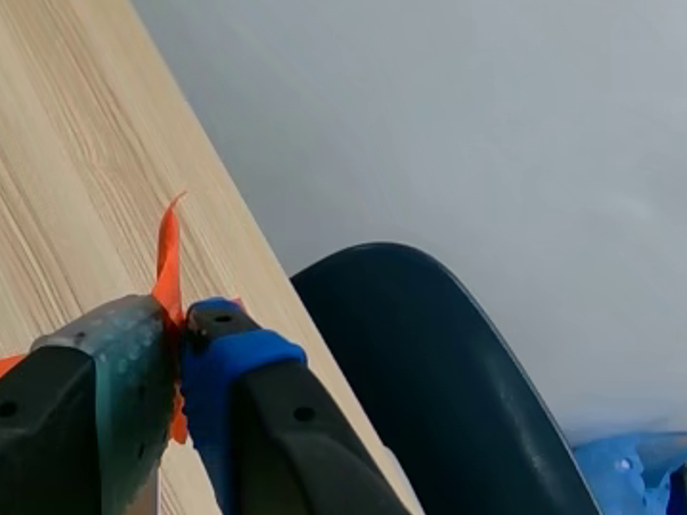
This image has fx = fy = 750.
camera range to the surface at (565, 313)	5.0 feet.
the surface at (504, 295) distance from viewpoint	4.8 feet.
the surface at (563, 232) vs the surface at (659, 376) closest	The surface at (563, 232).
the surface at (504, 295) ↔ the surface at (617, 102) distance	1.5 feet.
